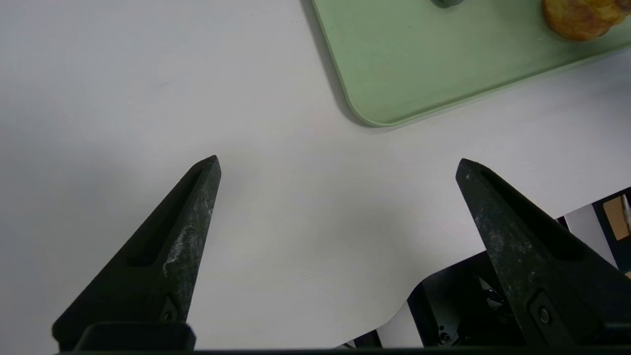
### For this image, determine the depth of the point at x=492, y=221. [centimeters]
10.1

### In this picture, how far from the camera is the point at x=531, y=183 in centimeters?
31.7

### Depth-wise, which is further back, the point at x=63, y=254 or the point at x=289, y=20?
point at x=289, y=20

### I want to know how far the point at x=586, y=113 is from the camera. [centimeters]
33.5

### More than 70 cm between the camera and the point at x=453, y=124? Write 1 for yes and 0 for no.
0

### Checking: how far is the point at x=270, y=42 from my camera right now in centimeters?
28.4

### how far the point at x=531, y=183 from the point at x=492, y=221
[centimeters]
26.9

